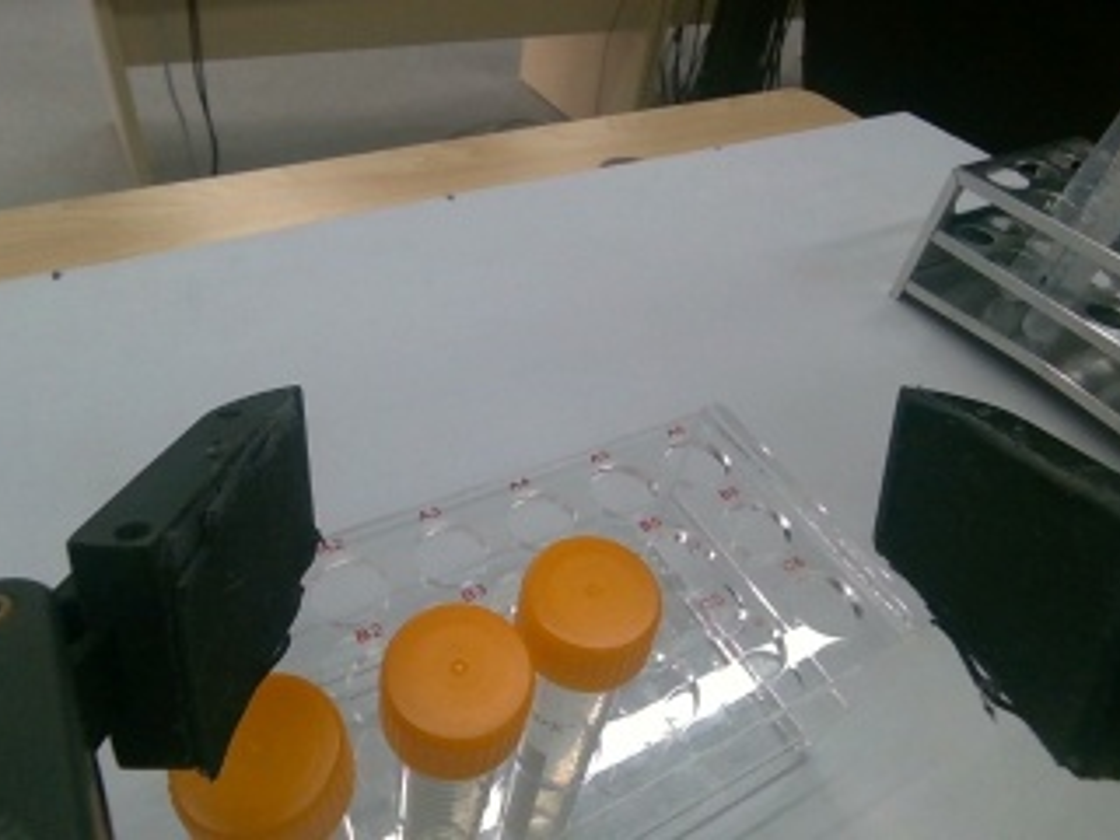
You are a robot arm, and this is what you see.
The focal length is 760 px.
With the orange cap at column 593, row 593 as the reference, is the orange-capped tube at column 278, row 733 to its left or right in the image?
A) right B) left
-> B) left
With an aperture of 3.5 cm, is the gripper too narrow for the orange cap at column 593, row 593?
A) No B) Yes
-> A) No
